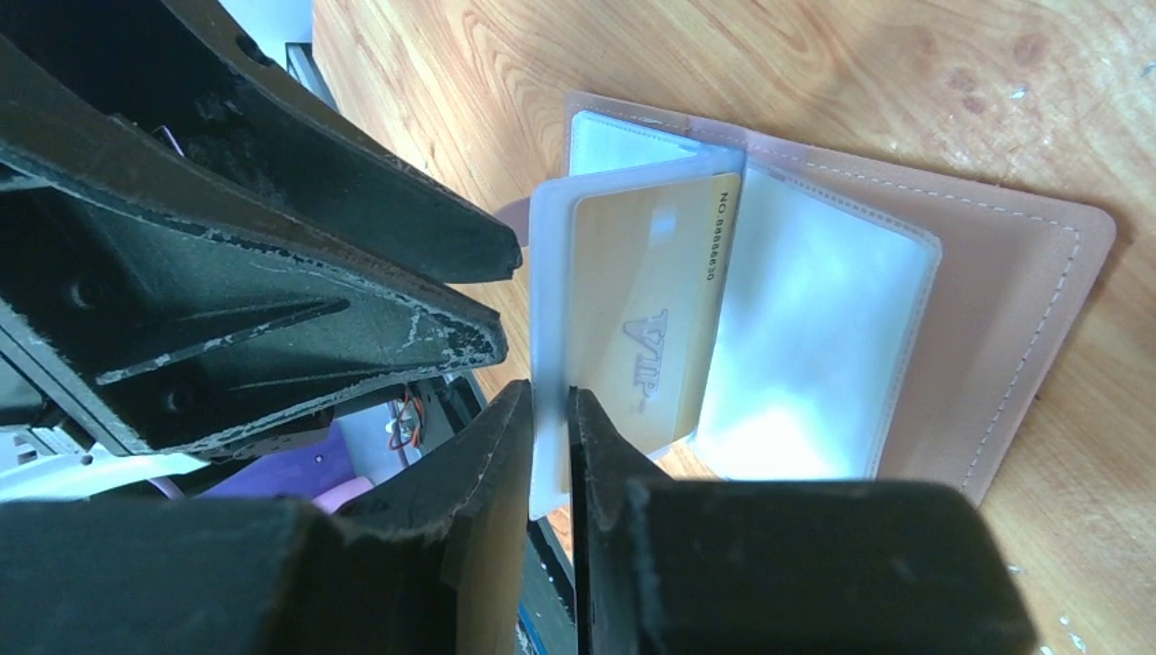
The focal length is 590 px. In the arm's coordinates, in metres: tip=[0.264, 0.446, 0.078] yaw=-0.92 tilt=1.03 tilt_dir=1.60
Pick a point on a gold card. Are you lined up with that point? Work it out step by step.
Gold card: at (652, 232)
Where the gripper would land if lowered straight down: (634, 367)
Gap right in the image ≈ 0.010 m
Gap up in the image ≈ 0.040 m
Image right, in the arm's axes = (cos(yaw), sin(yaw)) = (cos(-0.92), sin(-0.92)) = (0.606, -0.796)
Image up, in the arm's axes = (-sin(yaw), cos(yaw)) = (0.796, 0.606)
Move = gap right × image right + gap up × image up = 0.010 × (0.606, -0.796) + 0.040 × (0.796, 0.606) = (0.038, 0.016) m
Target = tip + move = (0.264, 0.446) + (0.038, 0.016) = (0.302, 0.462) m
Length of the move = √(0.038² + 0.016²) = 0.041 m
Lined up (within 0.02 m)? 0.041 ≥ 0.02, so no
